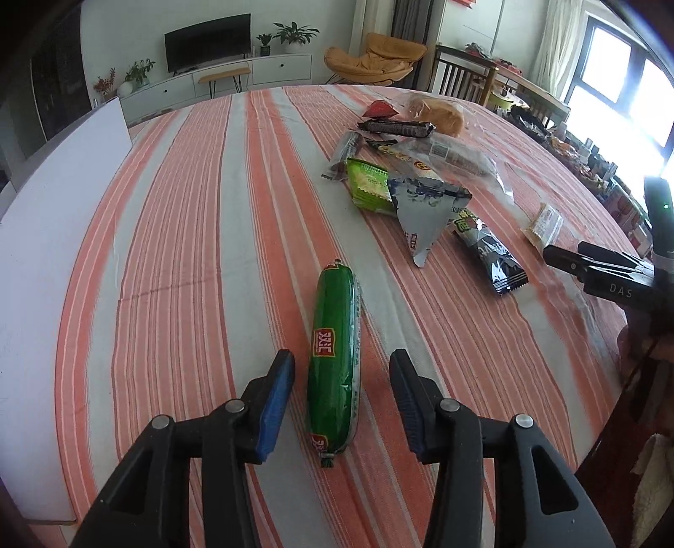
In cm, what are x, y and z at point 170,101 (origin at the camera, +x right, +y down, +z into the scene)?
(-161.4, -178.1, 156.8)

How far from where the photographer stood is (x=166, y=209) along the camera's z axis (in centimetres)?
18.6

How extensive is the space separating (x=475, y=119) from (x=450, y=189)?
0.267m

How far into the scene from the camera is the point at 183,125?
0.304 meters

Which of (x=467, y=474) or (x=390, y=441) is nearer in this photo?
(x=467, y=474)

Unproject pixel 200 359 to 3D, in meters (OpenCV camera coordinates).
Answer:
(-0.076, 0.038, 0.122)

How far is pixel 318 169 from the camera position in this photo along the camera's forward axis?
22.5 cm

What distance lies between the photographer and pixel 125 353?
0.115 meters

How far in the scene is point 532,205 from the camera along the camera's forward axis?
241 millimetres

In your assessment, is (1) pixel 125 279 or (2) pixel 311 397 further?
(1) pixel 125 279

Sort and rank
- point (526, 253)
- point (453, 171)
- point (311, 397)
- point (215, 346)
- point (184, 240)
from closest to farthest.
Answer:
point (311, 397) < point (215, 346) < point (184, 240) < point (526, 253) < point (453, 171)

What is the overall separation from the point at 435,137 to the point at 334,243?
0.651 ft

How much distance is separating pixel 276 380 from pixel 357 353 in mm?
41

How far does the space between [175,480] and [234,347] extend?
8.7 centimetres

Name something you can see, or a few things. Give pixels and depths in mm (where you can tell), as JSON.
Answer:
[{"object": "striped worktop", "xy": [189, 210], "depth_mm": 185}, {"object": "white board", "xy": [54, 235]}, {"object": "green sausage", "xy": [335, 358], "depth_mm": 110}]

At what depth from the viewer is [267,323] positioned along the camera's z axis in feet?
0.453

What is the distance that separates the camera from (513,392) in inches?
4.82

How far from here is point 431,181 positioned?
156 millimetres
